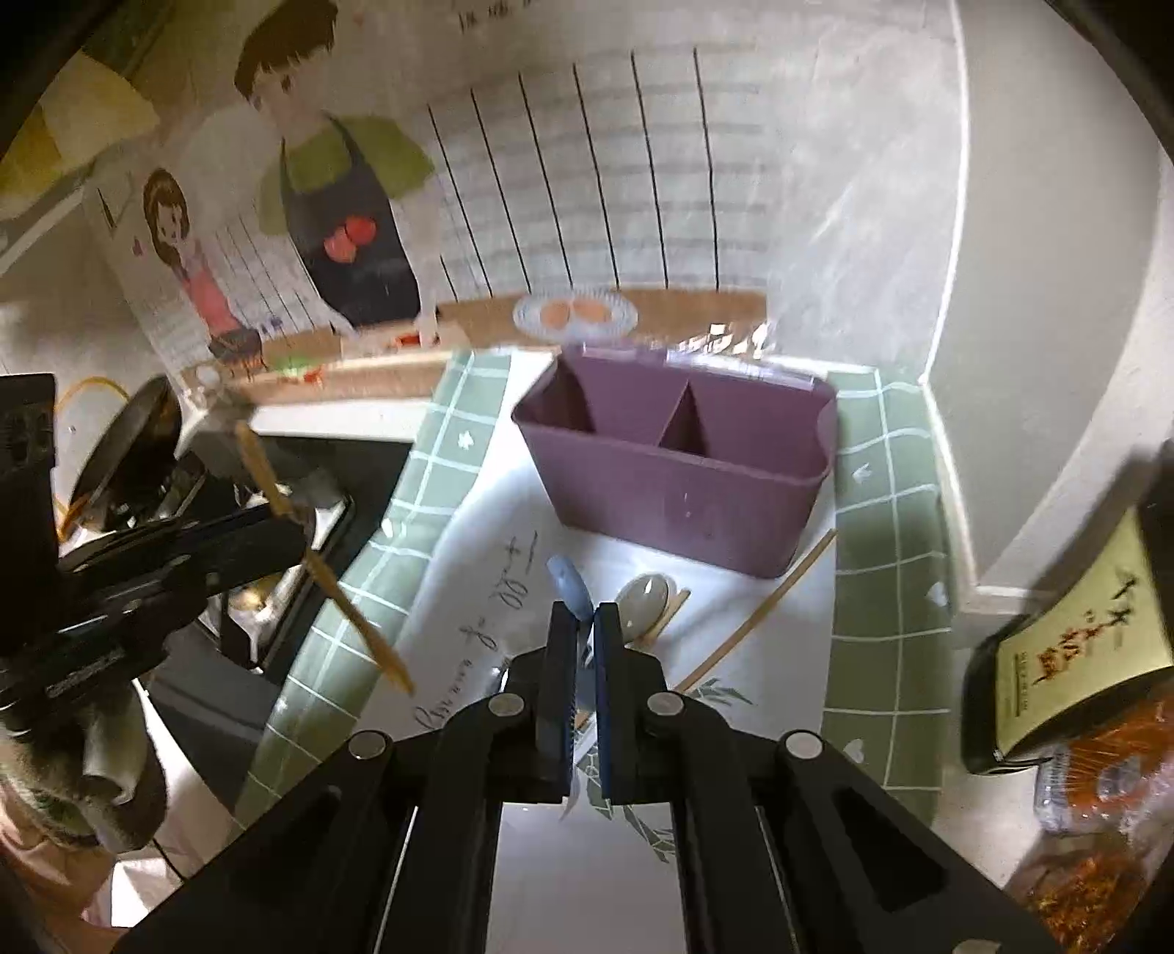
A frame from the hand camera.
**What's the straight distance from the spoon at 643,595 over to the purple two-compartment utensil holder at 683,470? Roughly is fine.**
10 cm

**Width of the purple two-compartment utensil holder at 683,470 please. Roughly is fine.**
13 cm or so.

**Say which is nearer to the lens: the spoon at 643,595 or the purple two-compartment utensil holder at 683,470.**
The purple two-compartment utensil holder sits closer.

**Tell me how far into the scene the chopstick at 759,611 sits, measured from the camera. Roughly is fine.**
I'd say 27 cm.

